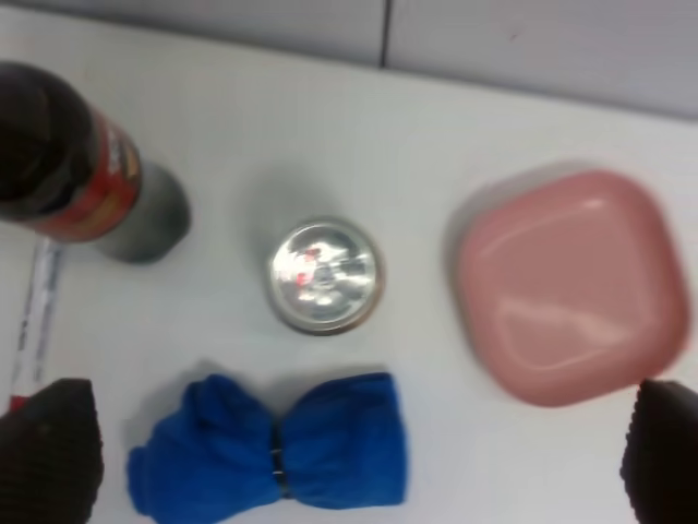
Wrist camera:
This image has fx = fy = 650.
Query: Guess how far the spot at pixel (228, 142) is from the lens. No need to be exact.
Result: It's 438 mm away.
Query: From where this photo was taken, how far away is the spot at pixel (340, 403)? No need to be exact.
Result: The camera is 377 mm from the spot at pixel (340, 403).
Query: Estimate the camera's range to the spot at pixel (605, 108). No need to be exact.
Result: Maybe 432 mm.
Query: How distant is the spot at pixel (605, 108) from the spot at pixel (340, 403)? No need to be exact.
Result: About 256 mm apart.
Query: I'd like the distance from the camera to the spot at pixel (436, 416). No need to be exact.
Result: The camera is 413 mm from the spot at pixel (436, 416).
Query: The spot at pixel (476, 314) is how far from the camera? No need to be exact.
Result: That's 414 mm.
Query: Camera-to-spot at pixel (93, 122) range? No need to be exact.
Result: Close to 281 mm.
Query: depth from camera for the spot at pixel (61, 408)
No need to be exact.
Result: About 102 mm from the camera.
